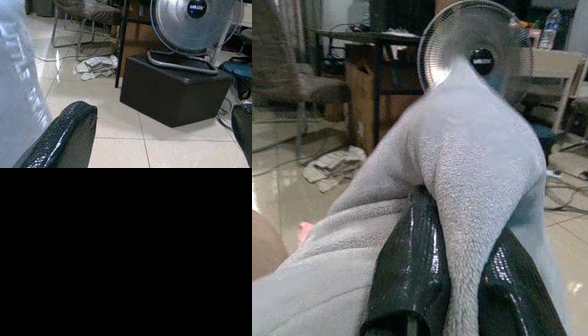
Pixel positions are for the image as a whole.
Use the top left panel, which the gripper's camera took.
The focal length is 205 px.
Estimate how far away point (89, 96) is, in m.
1.23
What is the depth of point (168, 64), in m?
1.03
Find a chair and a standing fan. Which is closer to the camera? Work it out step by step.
Chair: pixel (85, 5), depth ≈ 144.4 cm
Standing fan: pixel (195, 7), depth ≈ 96.3 cm
Compare the depths: 96.3 < 144.4
Closer: standing fan
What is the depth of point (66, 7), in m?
1.48
